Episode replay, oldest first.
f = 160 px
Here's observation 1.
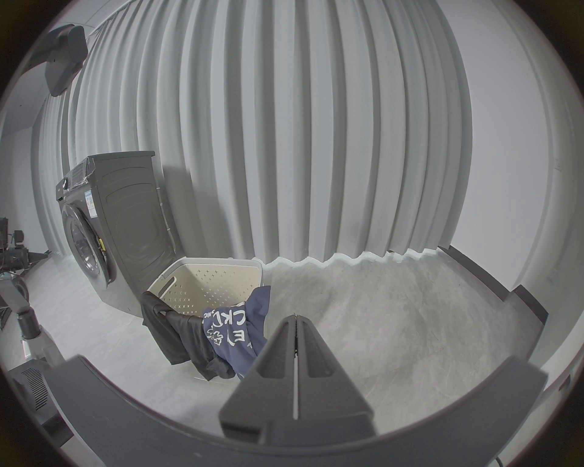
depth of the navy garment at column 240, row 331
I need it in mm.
321 mm
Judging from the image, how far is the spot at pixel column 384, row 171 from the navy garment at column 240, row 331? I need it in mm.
1111 mm
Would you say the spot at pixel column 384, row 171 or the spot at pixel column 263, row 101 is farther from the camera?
The spot at pixel column 384, row 171
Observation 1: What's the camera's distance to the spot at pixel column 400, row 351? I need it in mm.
490 mm
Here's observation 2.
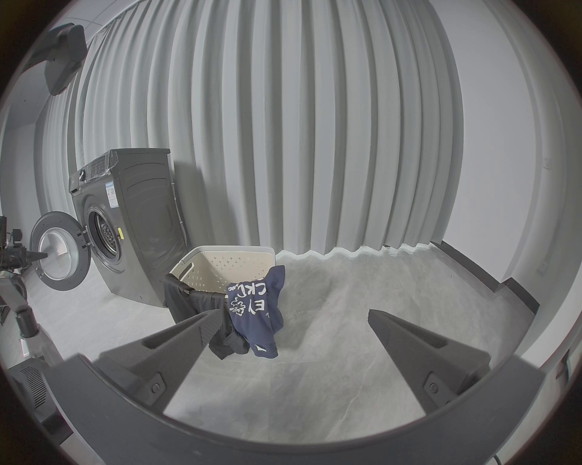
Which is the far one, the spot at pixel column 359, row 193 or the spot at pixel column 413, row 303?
The spot at pixel column 359, row 193
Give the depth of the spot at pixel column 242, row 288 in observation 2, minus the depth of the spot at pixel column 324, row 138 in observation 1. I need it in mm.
-390 mm
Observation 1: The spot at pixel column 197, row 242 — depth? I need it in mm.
1069 mm
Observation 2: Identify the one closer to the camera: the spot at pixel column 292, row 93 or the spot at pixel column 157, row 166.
The spot at pixel column 157, row 166
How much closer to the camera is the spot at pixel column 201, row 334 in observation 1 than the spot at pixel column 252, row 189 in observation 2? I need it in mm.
688 mm
